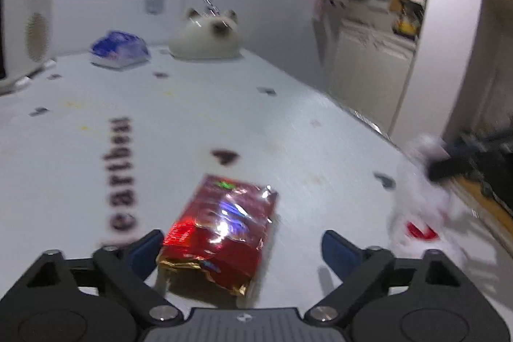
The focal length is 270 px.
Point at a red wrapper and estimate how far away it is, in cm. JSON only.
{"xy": [218, 235], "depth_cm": 13.5}
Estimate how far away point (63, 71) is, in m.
0.465
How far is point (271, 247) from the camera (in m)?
0.178
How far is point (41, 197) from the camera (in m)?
0.179
